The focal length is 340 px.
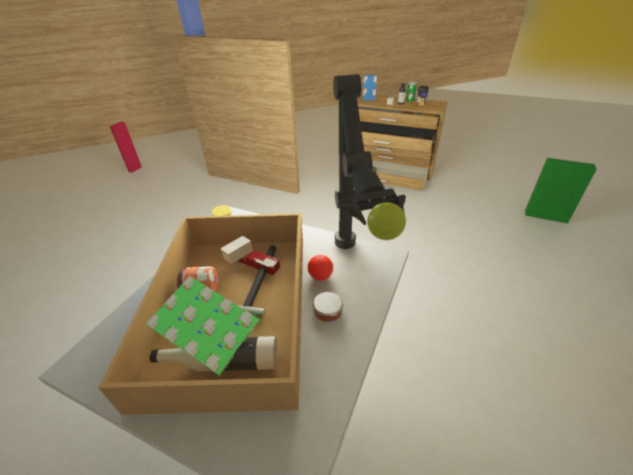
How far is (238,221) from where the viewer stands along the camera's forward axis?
1.165 meters

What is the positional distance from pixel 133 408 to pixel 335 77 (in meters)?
0.916

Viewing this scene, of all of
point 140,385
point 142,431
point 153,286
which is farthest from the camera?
point 153,286

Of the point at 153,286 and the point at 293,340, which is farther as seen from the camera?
the point at 153,286

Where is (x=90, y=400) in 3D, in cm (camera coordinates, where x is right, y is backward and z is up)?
(-52.8, -80.0, -38.0)

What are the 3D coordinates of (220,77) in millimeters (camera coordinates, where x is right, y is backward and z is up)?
(-650, -2315, 1083)

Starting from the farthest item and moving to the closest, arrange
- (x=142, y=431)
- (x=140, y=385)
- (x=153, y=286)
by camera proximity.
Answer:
(x=153, y=286), (x=142, y=431), (x=140, y=385)

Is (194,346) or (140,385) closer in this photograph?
(140,385)

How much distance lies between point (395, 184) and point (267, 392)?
219.1 centimetres

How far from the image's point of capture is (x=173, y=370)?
2.787 feet

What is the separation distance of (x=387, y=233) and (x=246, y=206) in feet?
6.495

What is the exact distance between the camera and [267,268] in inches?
42.80

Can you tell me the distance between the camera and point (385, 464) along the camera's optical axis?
1.212 m

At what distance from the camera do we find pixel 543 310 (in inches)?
67.34

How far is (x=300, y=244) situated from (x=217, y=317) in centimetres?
32.8

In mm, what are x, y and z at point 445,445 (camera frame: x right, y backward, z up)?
(474, -1253, -760)

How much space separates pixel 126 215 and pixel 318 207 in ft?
4.595

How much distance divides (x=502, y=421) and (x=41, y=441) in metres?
1.763

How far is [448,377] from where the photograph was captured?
1456mm

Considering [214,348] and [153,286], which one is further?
[153,286]

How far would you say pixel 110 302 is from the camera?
72.58 inches

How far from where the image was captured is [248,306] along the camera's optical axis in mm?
968

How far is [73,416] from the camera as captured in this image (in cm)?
137.7
